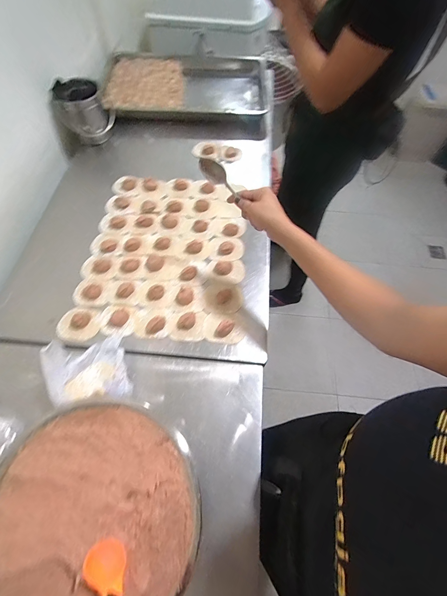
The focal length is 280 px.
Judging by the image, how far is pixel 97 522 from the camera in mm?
336

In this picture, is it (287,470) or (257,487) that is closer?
(287,470)

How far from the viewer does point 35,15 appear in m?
0.774

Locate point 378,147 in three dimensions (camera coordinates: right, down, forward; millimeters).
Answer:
(573, -557, 1032)

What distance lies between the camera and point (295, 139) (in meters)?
1.154

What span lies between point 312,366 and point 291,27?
123.8 cm

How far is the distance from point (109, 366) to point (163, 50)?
150.3cm

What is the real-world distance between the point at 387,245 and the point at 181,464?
1.904 metres

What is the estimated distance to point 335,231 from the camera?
181.3 cm

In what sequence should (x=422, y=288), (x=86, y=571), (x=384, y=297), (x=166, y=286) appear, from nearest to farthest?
(x=86, y=571)
(x=384, y=297)
(x=166, y=286)
(x=422, y=288)

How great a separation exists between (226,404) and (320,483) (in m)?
0.230

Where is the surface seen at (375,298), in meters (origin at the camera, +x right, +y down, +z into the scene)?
(0.213, 0.000, 0.392)

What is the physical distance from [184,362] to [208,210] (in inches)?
16.96

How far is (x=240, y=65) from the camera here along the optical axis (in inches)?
42.44

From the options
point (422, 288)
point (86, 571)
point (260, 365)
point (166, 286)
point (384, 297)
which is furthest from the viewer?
point (422, 288)

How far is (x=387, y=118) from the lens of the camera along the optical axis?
0.902 metres

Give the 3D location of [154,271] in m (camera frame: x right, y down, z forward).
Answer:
(-0.169, -0.066, 0.686)

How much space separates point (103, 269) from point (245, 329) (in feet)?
1.215

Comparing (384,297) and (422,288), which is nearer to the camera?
(384,297)

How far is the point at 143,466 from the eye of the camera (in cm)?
38.0

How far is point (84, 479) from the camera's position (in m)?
0.367

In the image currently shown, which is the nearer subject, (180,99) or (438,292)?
(180,99)

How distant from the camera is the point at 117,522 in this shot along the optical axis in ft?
1.102
